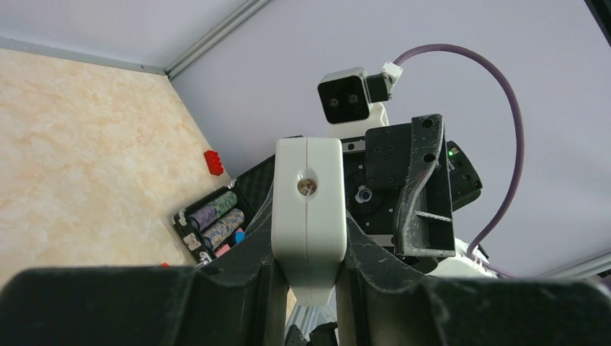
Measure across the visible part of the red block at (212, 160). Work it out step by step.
Real size ≈ 6.9 cm
Edges: (209, 150), (218, 175)
Size in pixels = sqrt((218 - 209)^2 + (175 - 150)^2) = 27 px
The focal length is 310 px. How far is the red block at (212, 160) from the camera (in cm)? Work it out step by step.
Depth = focal length * real size / size in pixels = 310 * 6.9 / 27 = 79.2 cm
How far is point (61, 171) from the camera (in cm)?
45.3
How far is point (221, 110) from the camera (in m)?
0.912
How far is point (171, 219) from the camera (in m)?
0.593
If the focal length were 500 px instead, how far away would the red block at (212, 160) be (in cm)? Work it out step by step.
Depth = focal length * real size / size in pixels = 500 * 6.9 / 27 = 127.8 cm
